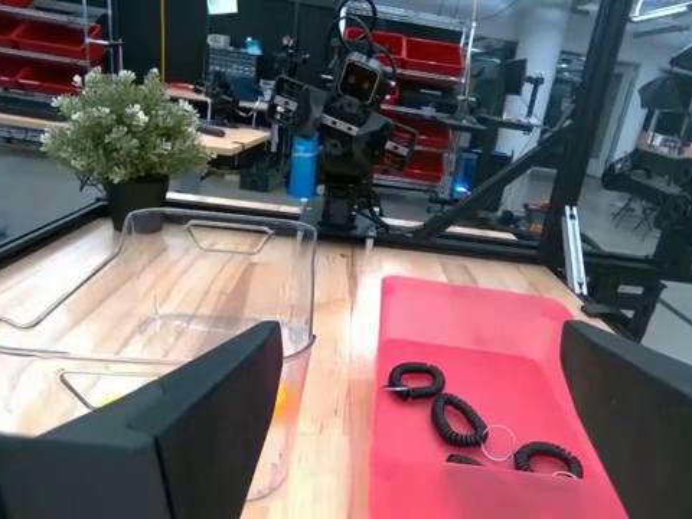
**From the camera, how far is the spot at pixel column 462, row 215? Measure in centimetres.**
The spot at pixel column 462, row 215 sits about 78.0 centimetres away.

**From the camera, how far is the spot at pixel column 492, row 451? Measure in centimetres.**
The spot at pixel column 492, row 451 sits about 34.5 centimetres away.

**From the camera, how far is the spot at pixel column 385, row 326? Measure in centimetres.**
The spot at pixel column 385, row 326 sits about 47.7 centimetres away.

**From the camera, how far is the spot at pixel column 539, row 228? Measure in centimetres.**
The spot at pixel column 539, row 228 sits about 85.4 centimetres away.

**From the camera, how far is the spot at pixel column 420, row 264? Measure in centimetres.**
The spot at pixel column 420, row 264 sits about 72.2 centimetres away.

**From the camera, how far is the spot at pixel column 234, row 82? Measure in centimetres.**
The spot at pixel column 234, row 82 sits about 416.2 centimetres away.

